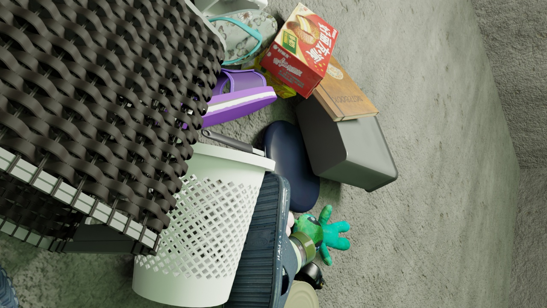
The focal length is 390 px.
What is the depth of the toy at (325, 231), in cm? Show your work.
Endpoints: (307, 214), (343, 250)
Actual size ~ 11.2 cm
Size in pixels = sqrt((343 - 307)**2 + (250 - 214)**2) = 51 px
Distance = focal length * actual size / size in pixels = 390 * 11.2 / 51 = 85.6 cm
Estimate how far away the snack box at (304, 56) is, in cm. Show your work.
Endpoints: (324, 20), (282, 81)
Actual size ~ 15.1 cm
Size in pixels = sqrt((324 - 282)**2 + (81 - 20)**2) = 74 px
Distance = focal length * actual size / size in pixels = 390 * 15.1 / 74 = 79.6 cm
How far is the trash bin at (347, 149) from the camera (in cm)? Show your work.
Endpoints: (296, 106), (397, 178)
Actual size ~ 28.5 cm
Size in pixels = sqrt((397 - 296)**2 + (178 - 106)**2) = 124 px
Distance = focal length * actual size / size in pixels = 390 * 28.5 / 124 = 89.6 cm
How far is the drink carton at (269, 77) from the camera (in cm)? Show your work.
Endpoints: (260, 53), (290, 97)
Actual size ~ 11.0 cm
Size in pixels = sqrt((290 - 260)**2 + (97 - 53)**2) = 53 px
Distance = focal length * actual size / size in pixels = 390 * 11.0 / 53 = 80.9 cm
